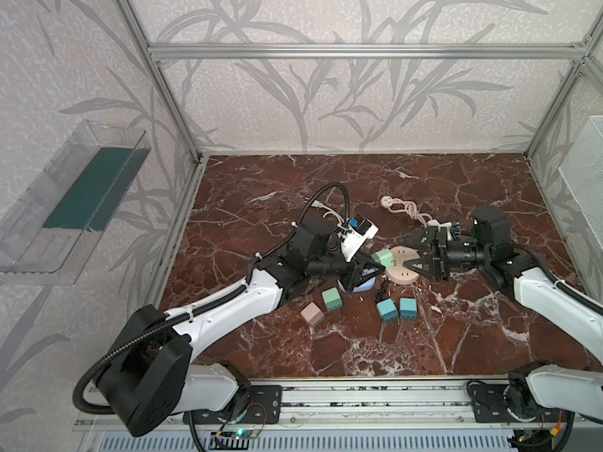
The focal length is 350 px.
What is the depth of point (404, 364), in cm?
80.9
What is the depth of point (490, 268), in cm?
65.5
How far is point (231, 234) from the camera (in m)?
1.034
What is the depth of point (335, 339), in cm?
84.5
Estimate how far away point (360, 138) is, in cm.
124.2
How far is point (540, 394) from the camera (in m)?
0.624
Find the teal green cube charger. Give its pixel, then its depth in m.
(407, 305), 0.878 m
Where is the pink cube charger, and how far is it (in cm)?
(311, 313), 85.9 cm
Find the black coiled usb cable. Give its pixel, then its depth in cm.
(383, 293), 90.7 cm
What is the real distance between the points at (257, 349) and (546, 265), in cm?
79.4
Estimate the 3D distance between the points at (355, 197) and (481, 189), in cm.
41.6
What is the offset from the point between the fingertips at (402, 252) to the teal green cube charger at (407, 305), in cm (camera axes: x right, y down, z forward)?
2.9, 15.0, 9.6
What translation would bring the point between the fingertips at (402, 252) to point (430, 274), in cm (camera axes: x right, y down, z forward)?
5.6, 4.0, -2.9
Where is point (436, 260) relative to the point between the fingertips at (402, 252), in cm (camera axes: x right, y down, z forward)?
6.2, 0.5, -5.4
